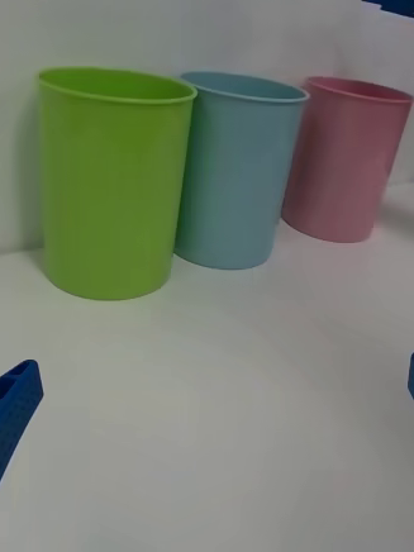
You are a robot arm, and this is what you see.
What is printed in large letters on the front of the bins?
Nothing is printed on the fronts of the bins; they are plain.

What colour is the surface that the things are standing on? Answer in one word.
White

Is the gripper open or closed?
It is open.

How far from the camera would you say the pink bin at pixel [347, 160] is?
0.634 meters.

